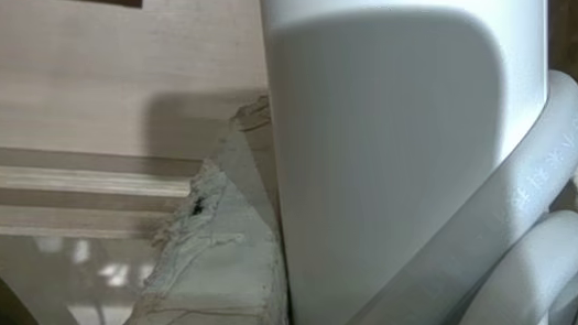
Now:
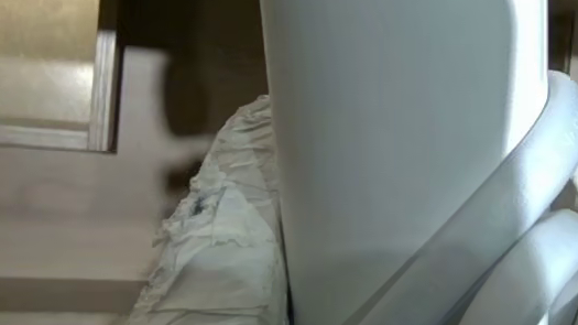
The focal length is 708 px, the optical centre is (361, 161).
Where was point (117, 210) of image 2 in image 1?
[142, 75]
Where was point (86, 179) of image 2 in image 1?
[107, 36]
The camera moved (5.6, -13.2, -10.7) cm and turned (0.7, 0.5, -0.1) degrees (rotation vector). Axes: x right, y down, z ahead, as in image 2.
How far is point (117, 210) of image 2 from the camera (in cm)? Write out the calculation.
Same point in image 1: (142, 75)
Lens distortion: small
With the camera's turn undone = (142, 75) rotated by (-0.7, -0.5, 0.1) degrees = (136, 83)
Parallax in y = 83 − 210 = -127 px
Pixels from centre = 83 − 161 = -78 px
Depth = (focal length × move down − pixels from centre × move ahead) / parallax = (708 × (-13.2) − (-78) × (-10.7)) / (-127) = (-9345.6 − 834.6) / (-127) = -10180.2 / (-127) = 80.2 cm
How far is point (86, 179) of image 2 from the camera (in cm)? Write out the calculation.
Same point in image 1: (107, 36)
Lens distortion: small
With the camera's turn undone = (107, 36) rotated by (-0.7, -0.5, 0.1) degrees = (101, 44)
Parallax in y = 44 − 179 = -135 px
Pixels from centre = 44 − 161 = -117 px
Depth = (focal length × move down − pixels from centre × move ahead) / parallax = (708 × (-13.2) − (-117) × (-10.7)) / (-135) = (-9345.6 − 1251.9) / (-135) = -10597.5 / (-135) = 78.5 cm
